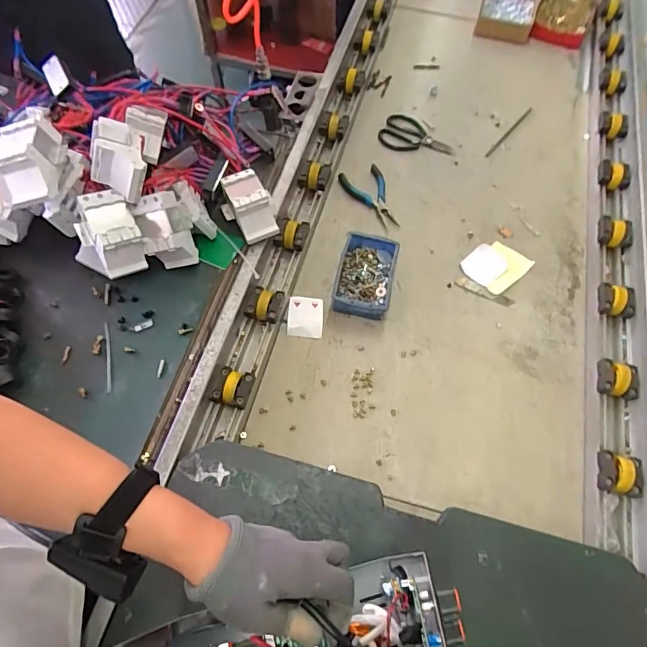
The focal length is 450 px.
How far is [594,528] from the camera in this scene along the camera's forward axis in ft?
1.915

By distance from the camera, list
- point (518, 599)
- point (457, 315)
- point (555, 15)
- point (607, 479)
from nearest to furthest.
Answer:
point (518, 599), point (607, 479), point (457, 315), point (555, 15)

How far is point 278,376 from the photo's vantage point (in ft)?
2.303

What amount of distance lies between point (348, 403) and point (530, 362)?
313 mm

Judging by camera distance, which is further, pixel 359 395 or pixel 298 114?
pixel 298 114

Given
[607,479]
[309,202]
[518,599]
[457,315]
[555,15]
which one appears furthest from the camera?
[555,15]

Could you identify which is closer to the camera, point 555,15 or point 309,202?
point 309,202

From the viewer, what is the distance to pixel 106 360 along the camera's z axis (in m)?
0.639

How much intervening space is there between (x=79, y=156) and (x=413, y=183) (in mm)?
596

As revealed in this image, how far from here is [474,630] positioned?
1.561ft

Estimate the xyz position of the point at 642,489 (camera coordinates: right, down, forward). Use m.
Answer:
(0.434, 0.226, 0.593)

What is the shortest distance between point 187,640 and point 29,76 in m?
0.949

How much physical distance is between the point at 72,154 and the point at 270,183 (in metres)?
0.306

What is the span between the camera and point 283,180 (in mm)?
799

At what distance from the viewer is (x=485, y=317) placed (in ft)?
2.549

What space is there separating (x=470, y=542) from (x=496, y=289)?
44.8 centimetres

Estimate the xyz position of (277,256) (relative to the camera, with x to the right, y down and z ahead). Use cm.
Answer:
(-8.1, -11.7, 79.6)

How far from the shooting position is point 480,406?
27.56 inches

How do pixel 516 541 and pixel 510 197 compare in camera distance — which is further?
pixel 510 197

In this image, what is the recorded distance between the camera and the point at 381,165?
942 mm

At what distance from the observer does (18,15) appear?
0.824 m

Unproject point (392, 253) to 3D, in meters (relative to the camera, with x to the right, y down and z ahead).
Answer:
(0.120, -0.121, 0.786)

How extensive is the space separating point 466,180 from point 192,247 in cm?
58.1
